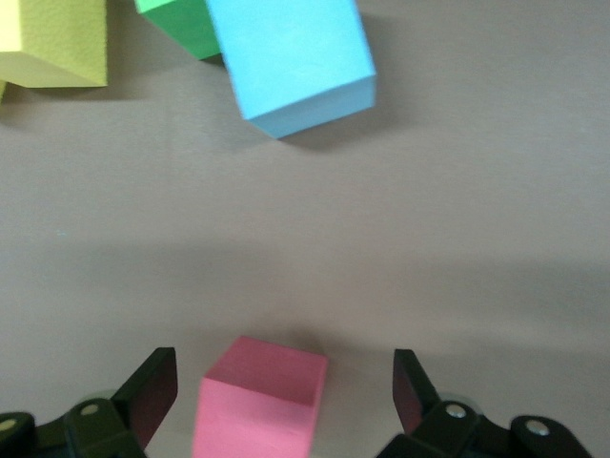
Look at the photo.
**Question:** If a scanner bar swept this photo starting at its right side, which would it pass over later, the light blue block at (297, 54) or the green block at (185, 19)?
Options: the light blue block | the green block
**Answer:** the green block

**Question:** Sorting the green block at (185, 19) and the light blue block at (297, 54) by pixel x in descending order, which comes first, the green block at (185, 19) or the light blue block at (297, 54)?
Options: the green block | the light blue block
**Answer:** the light blue block

